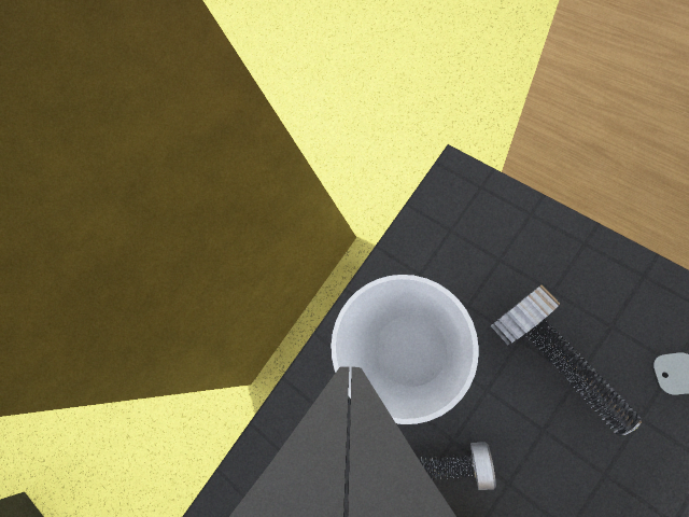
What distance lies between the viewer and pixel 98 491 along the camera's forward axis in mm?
1344

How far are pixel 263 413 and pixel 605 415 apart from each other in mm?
257

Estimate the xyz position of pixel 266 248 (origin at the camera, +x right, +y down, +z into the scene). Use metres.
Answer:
(-0.171, -0.022, 0.906)

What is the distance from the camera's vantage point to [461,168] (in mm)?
367

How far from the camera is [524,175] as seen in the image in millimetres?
828

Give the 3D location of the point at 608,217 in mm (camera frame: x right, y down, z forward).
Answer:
(492, -77, 771)

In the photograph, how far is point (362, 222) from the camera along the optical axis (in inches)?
53.87

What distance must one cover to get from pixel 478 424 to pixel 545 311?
0.337ft

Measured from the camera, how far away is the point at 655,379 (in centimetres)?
29.9

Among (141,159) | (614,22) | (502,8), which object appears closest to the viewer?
(614,22)

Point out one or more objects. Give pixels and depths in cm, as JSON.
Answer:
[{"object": "bolt", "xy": [465, 466], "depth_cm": 29.3}, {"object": "cup", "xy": [408, 345], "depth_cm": 33.7}]

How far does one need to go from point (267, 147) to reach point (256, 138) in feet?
0.123

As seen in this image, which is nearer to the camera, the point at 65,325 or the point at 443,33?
the point at 65,325

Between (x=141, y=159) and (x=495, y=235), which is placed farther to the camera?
(x=141, y=159)

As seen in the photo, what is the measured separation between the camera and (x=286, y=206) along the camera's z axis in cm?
87.7

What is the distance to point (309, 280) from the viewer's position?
4.029 feet

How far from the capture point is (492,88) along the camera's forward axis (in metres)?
1.381

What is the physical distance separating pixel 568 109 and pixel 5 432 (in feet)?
6.377
